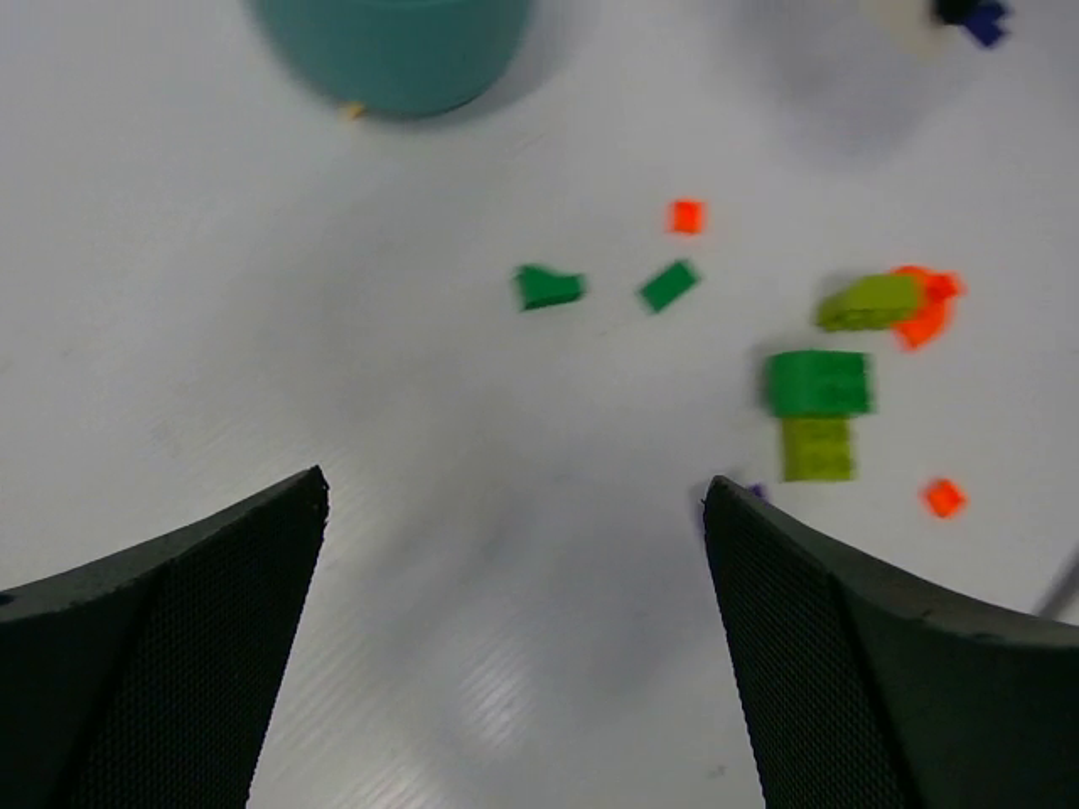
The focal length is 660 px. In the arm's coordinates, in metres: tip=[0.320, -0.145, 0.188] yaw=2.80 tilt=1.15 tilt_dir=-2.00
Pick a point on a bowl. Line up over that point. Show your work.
Bowl: pixel (391, 51)
Where the gripper would land: (447, 538)
Error right in the image ≈ -0.041 m
Error up in the image ≈ 0.195 m
Image right, in the arm's axes = (cos(yaw), sin(yaw)) = (cos(2.80), sin(2.80)) = (-0.942, 0.335)
Image up, in the arm's axes = (-sin(yaw), cos(yaw)) = (-0.335, -0.942)
Move = error right · image right + error up · image up = -0.041 · (-0.942, 0.335) + 0.195 · (-0.335, -0.942) = (-0.027, -0.197) m
Goal = tip + move = (0.320, -0.145) + (-0.027, -0.197) = (0.293, -0.342) m
Distance to move = √((-0.027)² + (-0.197)²) = 0.199 m
Already lined up (within 0.02 m)? 0.199 ≥ 0.02, so no
